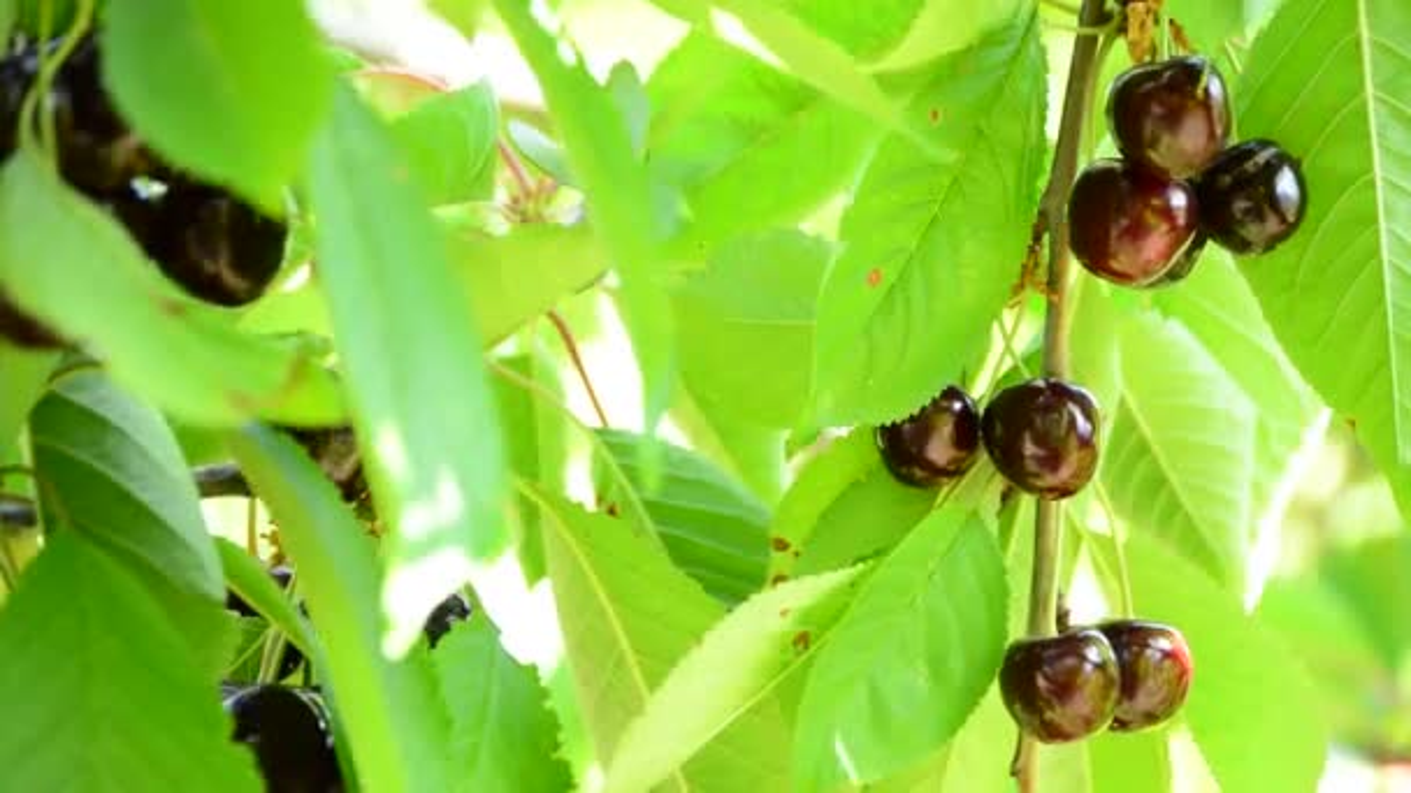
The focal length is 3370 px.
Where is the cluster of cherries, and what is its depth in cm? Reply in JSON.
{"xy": [1177, 179], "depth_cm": 68.7}
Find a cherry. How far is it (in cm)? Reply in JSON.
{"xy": [205, 239], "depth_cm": 48.0}
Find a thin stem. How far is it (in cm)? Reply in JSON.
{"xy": [579, 367], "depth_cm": 79.7}
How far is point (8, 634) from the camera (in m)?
0.533
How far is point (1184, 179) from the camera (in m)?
0.689
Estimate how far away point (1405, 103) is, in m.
0.684
